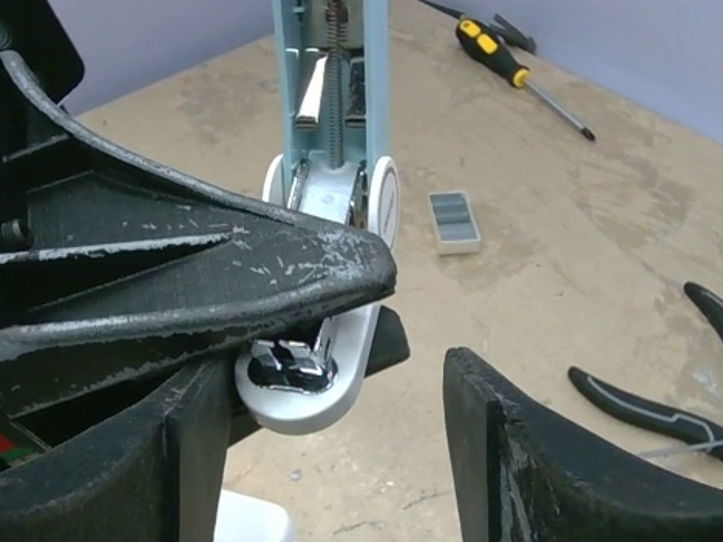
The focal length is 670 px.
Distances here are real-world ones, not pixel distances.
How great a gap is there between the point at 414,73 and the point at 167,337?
58.6cm

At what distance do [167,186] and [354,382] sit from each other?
0.198 ft

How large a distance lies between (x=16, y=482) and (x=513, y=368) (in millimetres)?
380

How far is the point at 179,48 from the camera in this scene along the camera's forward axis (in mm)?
703

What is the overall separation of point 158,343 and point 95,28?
23.35 inches

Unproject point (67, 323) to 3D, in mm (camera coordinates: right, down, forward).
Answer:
(-52, 9, 117)

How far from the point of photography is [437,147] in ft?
1.922

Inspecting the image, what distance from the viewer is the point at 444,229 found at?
19.74 inches

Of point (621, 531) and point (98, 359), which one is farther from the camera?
point (98, 359)

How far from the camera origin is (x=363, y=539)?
0.351m

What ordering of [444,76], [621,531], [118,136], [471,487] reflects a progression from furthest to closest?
1. [444,76]
2. [118,136]
3. [471,487]
4. [621,531]

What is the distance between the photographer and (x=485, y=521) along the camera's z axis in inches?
4.16

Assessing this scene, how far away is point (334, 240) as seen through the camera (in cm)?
13.7

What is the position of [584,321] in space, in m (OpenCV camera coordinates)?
(0.150, 0.035, 0.455)

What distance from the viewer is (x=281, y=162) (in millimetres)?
156

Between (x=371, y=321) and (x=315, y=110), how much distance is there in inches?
1.88

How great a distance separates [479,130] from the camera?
604mm

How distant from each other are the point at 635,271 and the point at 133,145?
1.376 feet

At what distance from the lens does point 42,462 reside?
0.273 feet

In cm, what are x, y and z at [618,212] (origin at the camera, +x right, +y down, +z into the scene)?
(20.1, -4.6, 53.2)

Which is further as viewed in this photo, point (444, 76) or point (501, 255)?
point (444, 76)

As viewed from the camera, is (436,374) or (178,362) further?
(436,374)

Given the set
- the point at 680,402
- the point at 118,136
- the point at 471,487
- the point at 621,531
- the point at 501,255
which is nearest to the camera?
the point at 621,531
